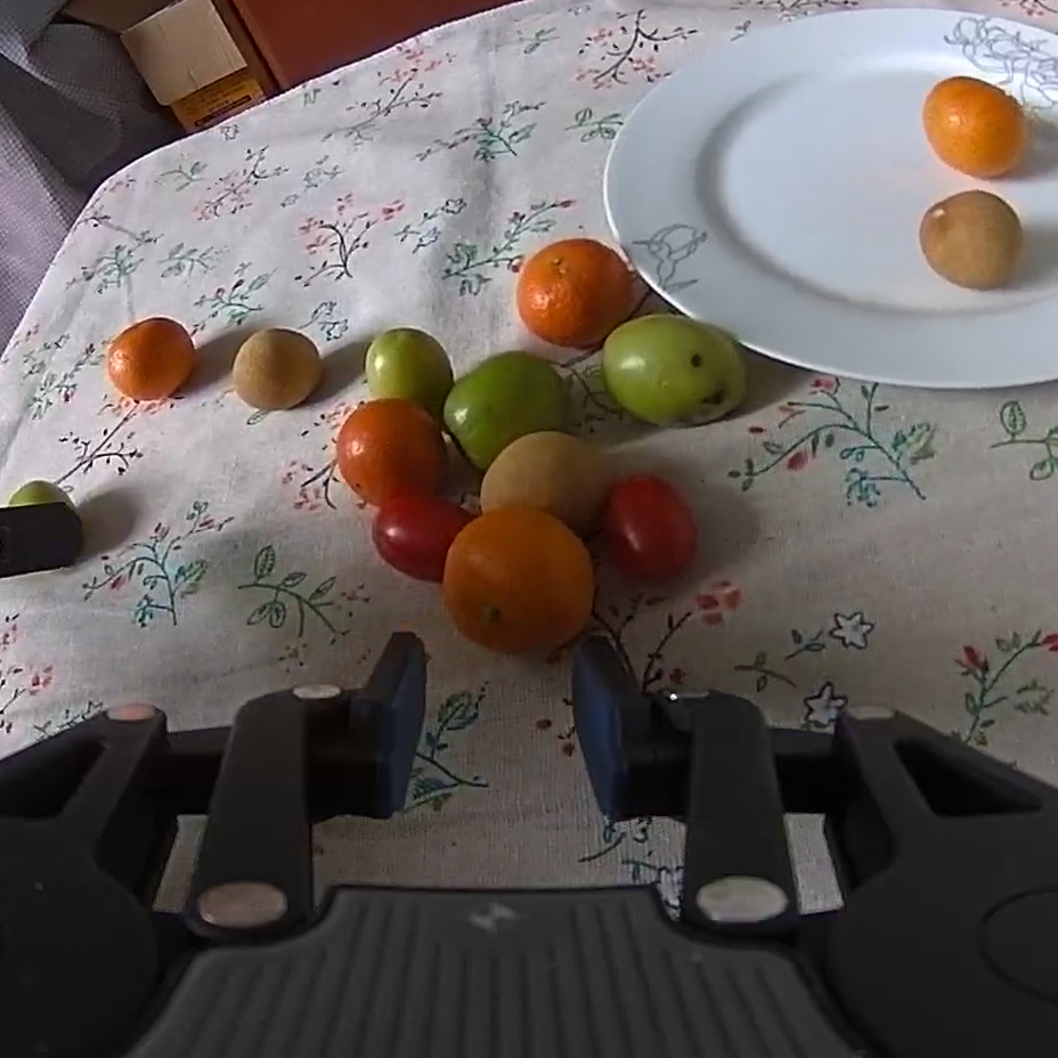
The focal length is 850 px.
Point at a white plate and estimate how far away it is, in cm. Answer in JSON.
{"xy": [771, 185], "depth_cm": 25.7}
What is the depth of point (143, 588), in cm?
24.7
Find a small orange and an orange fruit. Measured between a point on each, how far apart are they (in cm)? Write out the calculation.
Small orange: pixel (149, 355), depth ≈ 29.2 cm
Orange fruit: pixel (517, 571), depth ≈ 17.3 cm
Difference in the image plane ≈ 14.3 cm
Depth difference = 29.2 − 17.3 = 11.9 cm
Distance = √(difference in the image plane² + depth difference²) = √(14.3² + 11.9²) = 18.6 cm
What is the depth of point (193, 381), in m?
0.310
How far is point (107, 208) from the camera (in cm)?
44.4
